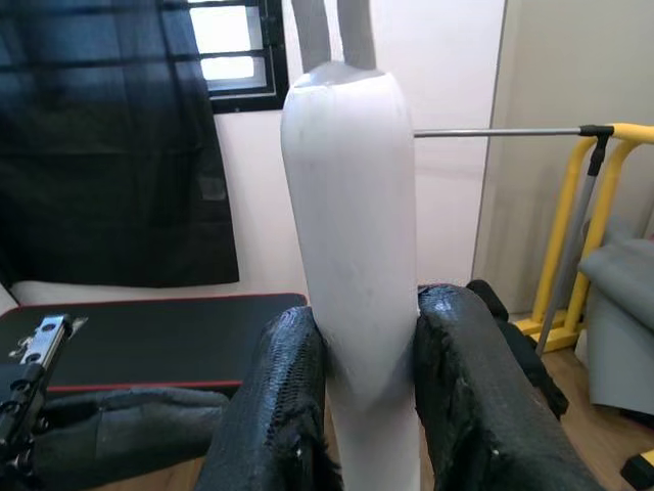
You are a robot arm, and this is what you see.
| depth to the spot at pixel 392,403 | 3.4 inches. |
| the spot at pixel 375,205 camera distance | 2.8 inches. |
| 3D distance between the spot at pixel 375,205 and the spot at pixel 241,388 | 1.5 inches. |
